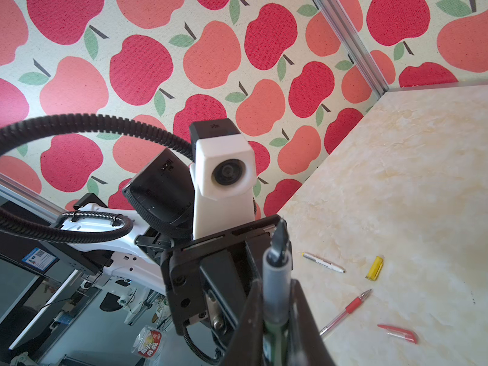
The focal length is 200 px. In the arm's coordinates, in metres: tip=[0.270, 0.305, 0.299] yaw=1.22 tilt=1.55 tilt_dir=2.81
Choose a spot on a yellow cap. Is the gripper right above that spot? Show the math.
Yellow cap: pixel (378, 263)
Spot straight below the gripper: below the picture
Error right in the picture ≈ -0.004 m
Error up in the picture ≈ 0.191 m
Picture right, in the arm's axes = (cos(yaw), sin(yaw)) = (cos(1.22), sin(1.22)) = (0.344, 0.939)
Picture up, in the arm's axes = (-sin(yaw), cos(yaw)) = (-0.939, 0.344)
Move = error right × picture right + error up × picture up = -0.004 × (0.344, 0.939) + 0.191 × (-0.939, 0.344) = (-0.181, 0.062) m
New position = tip + move = (0.270, 0.305) + (-0.181, 0.062) = (0.089, 0.367) m
Distance to move = √((-0.181)² + 0.062²) = 0.191 m
Lined up (within 0.02 m)? 0.191 ≥ 0.02, so no
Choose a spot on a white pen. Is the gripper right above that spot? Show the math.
White pen: pixel (307, 256)
Spot straight below the gripper: below the picture
Error right in the picture ≈ -0.147 m
Error up in the picture ≈ 0.294 m
Picture right, in the arm's axes = (cos(yaw), sin(yaw)) = (cos(1.22), sin(1.22)) = (0.344, 0.939)
Picture up, in the arm's axes = (-sin(yaw), cos(yaw)) = (-0.939, 0.344)
Move = error right × picture right + error up × picture up = -0.147 × (0.344, 0.939) + 0.294 × (-0.939, 0.344) = (-0.327, -0.037) m
New position = tip + move = (0.270, 0.305) + (-0.327, -0.037) = (-0.057, 0.268) m
Distance to move = √((-0.327)² + (-0.037)²) = 0.329 m
Lined up (within 0.02 m)? 0.329 ≥ 0.02, so no
